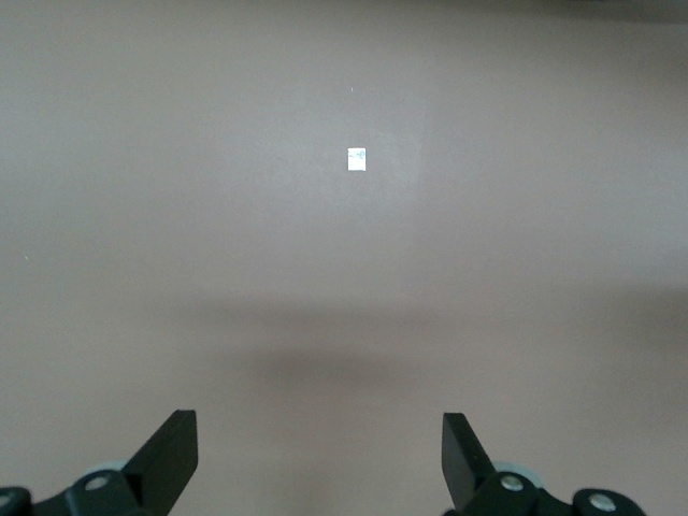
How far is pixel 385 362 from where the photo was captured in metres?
0.606

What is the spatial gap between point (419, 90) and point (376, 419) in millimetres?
471

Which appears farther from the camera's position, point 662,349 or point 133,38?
point 662,349

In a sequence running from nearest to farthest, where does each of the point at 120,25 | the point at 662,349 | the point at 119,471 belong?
the point at 119,471, the point at 120,25, the point at 662,349

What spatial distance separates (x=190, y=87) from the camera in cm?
54.9

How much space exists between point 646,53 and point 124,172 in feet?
2.379

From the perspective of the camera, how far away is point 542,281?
1.960 ft

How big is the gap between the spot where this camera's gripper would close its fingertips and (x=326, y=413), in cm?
47.7

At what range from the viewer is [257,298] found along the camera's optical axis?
1.933ft

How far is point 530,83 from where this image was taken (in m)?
0.561

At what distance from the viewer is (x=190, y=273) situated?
58.2 cm

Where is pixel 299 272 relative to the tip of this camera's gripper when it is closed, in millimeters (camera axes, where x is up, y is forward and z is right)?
(48, 422, -57)

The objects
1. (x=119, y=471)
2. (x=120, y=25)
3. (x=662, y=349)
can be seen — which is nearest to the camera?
(x=119, y=471)

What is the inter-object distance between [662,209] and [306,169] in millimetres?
507

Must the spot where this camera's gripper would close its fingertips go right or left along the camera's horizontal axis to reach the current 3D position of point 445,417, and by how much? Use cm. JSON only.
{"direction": "right", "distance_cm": 4.6}

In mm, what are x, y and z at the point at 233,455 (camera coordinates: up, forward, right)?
(-287, 618, -169)

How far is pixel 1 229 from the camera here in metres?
0.567

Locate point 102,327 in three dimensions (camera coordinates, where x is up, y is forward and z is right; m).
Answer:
(-0.092, 0.588, -0.348)

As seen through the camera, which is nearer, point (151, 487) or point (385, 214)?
point (151, 487)

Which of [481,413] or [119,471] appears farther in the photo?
[481,413]

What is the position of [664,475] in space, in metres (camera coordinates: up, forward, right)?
(-0.330, 0.641, 0.491)

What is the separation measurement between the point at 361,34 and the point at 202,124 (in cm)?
24.2

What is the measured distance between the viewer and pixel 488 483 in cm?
10.8

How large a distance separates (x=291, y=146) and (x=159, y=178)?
0.608 ft

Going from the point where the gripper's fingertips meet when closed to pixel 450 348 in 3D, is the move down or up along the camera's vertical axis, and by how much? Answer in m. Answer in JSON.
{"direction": "down", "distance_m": 0.063}

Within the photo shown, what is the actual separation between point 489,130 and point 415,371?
13.98 inches

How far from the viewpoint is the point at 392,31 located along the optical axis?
547mm
